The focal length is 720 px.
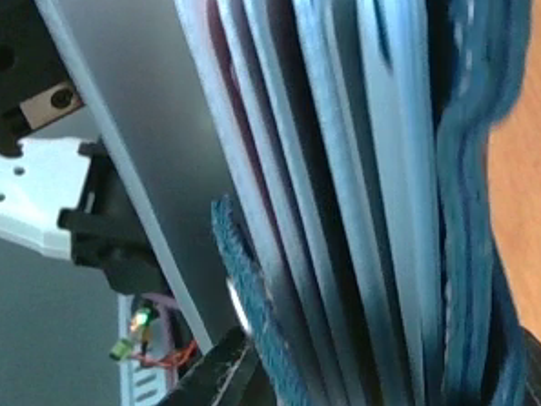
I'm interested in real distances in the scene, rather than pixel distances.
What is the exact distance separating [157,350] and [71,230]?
0.495 feet

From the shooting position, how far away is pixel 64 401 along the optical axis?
1.936 feet

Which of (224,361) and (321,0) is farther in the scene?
(224,361)

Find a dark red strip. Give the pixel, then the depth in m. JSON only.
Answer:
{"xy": [235, 106], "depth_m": 0.072}

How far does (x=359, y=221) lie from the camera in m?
0.071

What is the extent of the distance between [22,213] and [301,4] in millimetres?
403

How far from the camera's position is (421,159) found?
0.065 metres

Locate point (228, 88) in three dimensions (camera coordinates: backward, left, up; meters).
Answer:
(-0.071, 0.004, 0.011)

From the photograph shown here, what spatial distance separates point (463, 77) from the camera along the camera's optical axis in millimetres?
60

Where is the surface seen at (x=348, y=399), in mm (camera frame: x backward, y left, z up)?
(-85, -9, -22)

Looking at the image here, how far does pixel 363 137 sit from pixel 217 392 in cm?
3.0

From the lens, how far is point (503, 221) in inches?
18.54

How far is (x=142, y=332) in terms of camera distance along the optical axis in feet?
1.831

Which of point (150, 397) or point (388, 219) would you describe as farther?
point (150, 397)

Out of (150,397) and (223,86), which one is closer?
(223,86)

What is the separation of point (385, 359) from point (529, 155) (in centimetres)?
43.7

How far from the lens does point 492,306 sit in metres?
0.078

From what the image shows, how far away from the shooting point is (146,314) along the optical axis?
0.564 meters
